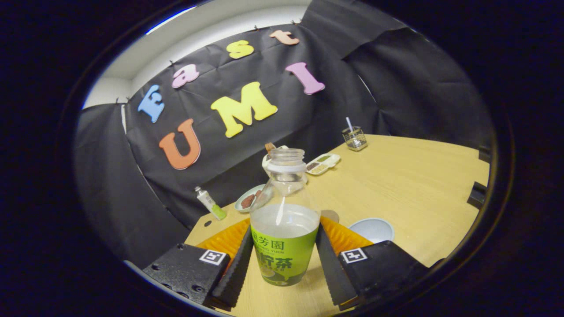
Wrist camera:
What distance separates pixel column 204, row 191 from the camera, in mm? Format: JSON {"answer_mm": 541}
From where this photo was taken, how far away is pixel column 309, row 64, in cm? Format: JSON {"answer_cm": 74.0}
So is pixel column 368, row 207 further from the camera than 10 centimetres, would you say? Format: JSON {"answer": true}
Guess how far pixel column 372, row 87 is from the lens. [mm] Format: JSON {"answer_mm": 753}
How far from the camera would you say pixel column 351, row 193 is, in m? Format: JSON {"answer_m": 0.358}
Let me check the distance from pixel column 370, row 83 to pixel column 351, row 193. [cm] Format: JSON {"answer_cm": 94.9}
